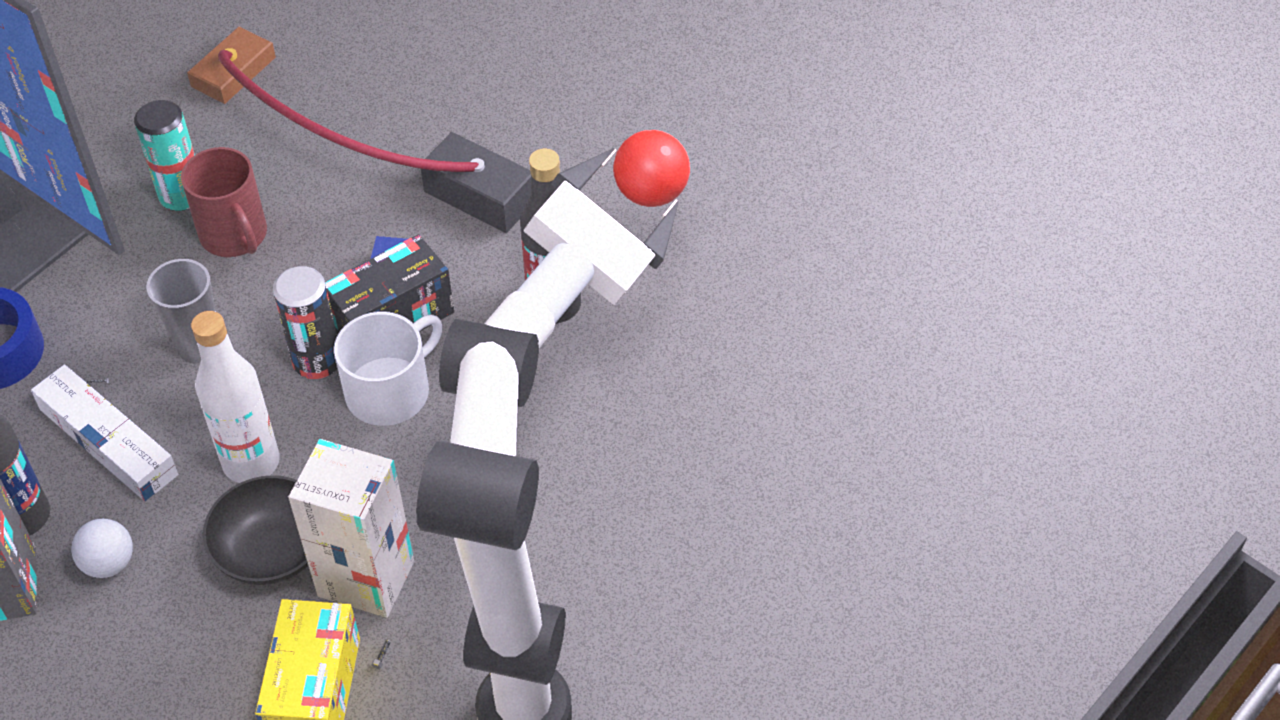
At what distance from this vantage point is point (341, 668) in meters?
1.715

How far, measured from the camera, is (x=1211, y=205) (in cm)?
212.1

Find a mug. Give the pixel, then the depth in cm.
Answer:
(385, 357), 199.2 cm

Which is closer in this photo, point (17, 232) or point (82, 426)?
point (82, 426)

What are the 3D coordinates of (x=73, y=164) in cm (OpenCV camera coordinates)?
(-55.7, -19.2, 181.5)

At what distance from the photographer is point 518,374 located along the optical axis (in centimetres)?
163.5

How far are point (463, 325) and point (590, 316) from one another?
385 mm

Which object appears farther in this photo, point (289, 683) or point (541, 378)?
point (541, 378)

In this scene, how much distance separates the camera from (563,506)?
1883mm

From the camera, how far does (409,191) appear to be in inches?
84.29

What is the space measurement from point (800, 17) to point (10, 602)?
1172 mm

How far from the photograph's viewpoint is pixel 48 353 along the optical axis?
6.573 feet

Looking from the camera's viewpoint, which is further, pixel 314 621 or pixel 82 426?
pixel 82 426

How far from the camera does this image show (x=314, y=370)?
1.962m

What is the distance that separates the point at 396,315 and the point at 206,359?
23.9cm

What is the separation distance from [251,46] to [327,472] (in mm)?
761

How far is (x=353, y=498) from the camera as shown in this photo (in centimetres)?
167.2

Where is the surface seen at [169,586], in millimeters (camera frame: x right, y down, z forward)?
(-467, 225, 1830)
